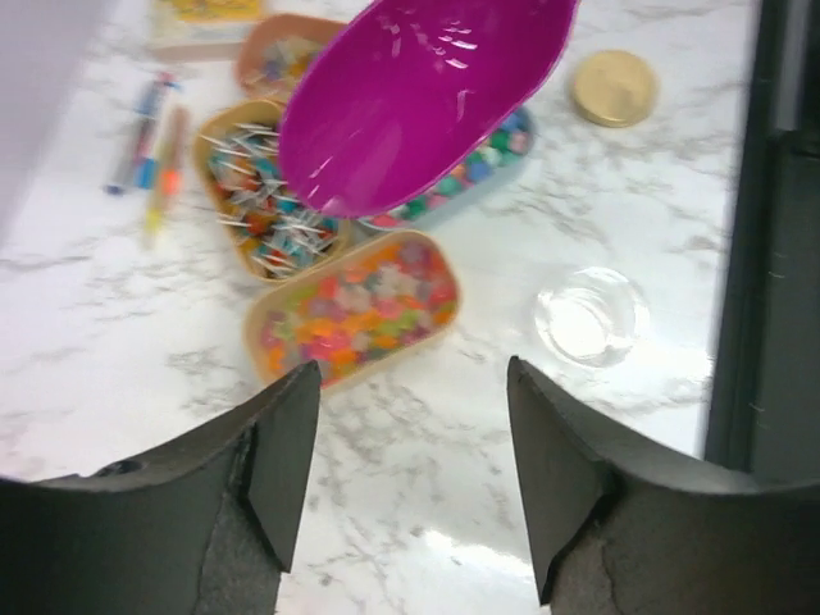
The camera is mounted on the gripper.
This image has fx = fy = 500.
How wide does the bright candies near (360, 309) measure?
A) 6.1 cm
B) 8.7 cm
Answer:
B
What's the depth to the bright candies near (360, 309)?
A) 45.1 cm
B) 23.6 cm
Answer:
A
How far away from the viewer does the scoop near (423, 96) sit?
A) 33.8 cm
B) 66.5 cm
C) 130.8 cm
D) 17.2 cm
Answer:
D
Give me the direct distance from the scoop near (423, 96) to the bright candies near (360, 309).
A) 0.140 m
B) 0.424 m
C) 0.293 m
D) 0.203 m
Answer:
C
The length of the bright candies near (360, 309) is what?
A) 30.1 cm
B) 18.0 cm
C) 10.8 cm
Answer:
B
